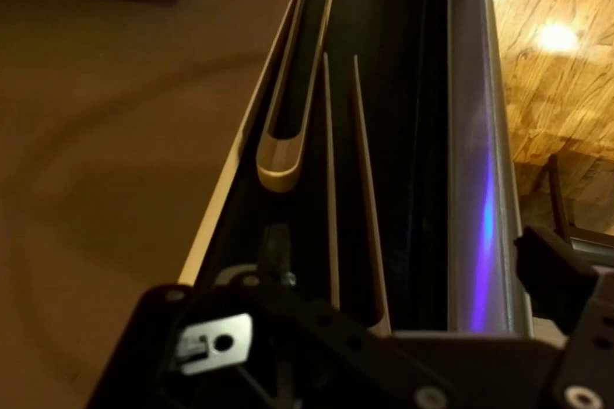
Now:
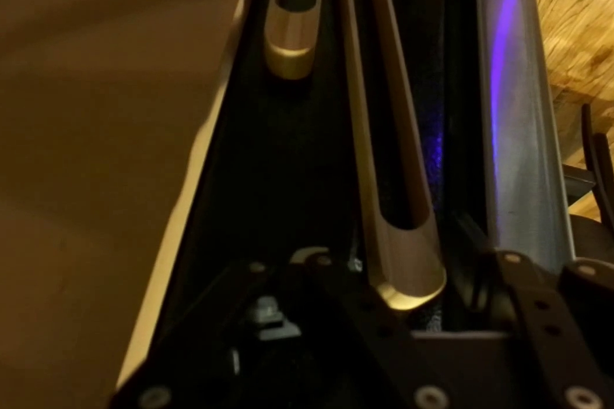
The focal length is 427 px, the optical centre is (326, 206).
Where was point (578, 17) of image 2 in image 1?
[602, 90]
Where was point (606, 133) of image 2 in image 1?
out of view
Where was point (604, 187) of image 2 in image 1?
out of view
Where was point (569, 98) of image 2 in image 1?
[605, 167]
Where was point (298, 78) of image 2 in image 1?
[285, 191]
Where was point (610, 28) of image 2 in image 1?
out of view
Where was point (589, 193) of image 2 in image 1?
out of view
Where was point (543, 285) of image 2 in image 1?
on the gripper
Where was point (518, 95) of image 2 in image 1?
[482, 197]
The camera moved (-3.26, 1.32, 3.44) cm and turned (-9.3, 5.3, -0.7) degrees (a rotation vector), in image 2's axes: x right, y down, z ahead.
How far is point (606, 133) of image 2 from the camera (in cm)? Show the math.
In image 1: out of view, so can't triangulate
Estimated depth ≈ 229.0 cm
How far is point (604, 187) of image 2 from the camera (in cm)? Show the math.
In image 1: out of view, so can't triangulate
Estimated depth ≈ 205.6 cm
